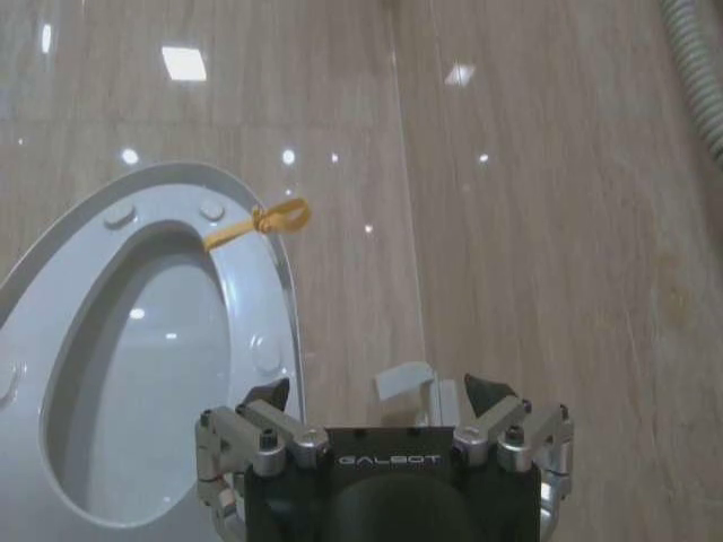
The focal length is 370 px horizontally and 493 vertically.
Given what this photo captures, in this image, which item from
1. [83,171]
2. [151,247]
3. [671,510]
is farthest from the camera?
[83,171]

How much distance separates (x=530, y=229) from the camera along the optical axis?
1.196 ft

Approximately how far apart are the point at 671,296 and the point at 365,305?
545 millimetres

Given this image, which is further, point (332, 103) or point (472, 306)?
point (332, 103)

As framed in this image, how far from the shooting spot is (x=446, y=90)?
0.581 m

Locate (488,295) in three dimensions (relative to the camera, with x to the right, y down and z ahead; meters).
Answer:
(0.153, 0.012, 0.446)

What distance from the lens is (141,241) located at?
535 mm

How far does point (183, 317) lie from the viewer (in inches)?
21.02

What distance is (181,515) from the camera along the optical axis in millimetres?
390

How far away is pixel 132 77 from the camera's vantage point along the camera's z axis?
77.1cm

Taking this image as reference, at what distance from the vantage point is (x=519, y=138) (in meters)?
0.387

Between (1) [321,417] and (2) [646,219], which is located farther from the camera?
(1) [321,417]

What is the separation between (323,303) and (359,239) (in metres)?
0.131

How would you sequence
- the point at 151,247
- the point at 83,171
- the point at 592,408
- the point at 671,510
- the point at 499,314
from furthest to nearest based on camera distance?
the point at 83,171, the point at 151,247, the point at 499,314, the point at 592,408, the point at 671,510

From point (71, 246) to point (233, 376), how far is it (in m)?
0.294

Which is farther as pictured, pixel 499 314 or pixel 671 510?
pixel 499 314

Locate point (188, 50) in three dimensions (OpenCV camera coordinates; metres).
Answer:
(-0.398, -0.394, 0.814)

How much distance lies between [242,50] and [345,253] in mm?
446

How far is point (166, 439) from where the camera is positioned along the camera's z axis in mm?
474

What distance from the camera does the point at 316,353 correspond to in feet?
2.264

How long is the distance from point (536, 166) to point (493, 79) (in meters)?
0.130

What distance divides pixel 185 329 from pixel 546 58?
1.697 ft

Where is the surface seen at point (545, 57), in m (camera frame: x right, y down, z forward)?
(0.175, -0.164, 0.347)
